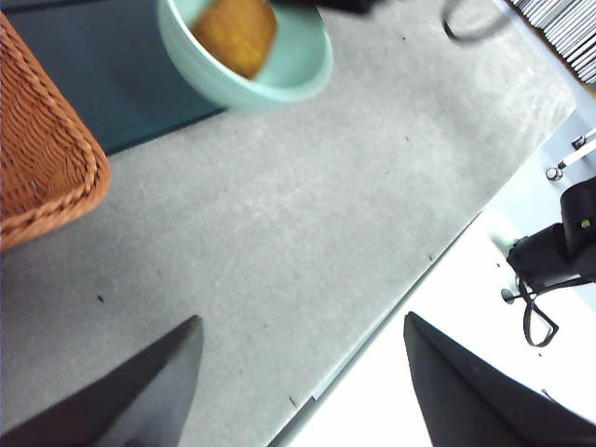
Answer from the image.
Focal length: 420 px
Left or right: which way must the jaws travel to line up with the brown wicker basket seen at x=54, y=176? Left for the brown wicker basket seen at x=54, y=176.
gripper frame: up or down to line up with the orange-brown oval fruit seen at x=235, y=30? Move the gripper up.
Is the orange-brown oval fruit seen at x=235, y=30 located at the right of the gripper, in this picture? No
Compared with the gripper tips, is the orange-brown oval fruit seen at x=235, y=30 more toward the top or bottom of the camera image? The orange-brown oval fruit seen at x=235, y=30 is closer to the top edge than the gripper tips.
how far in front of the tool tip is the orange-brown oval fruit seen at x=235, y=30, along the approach Approximately 24.0 cm.
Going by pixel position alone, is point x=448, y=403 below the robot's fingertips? Yes.
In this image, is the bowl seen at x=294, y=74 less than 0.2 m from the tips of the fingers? No
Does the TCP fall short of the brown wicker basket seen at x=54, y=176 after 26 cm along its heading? No
